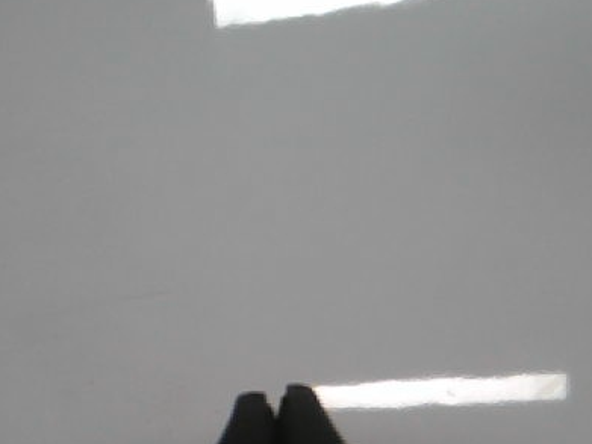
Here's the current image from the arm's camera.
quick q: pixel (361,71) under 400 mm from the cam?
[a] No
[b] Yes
b
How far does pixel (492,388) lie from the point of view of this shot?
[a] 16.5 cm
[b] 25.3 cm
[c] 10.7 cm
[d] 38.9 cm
b
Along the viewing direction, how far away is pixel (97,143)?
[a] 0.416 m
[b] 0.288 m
b
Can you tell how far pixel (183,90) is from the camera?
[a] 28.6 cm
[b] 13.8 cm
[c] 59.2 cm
a
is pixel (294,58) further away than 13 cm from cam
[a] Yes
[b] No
a
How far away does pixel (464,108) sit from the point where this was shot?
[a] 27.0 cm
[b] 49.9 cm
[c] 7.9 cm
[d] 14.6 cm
a
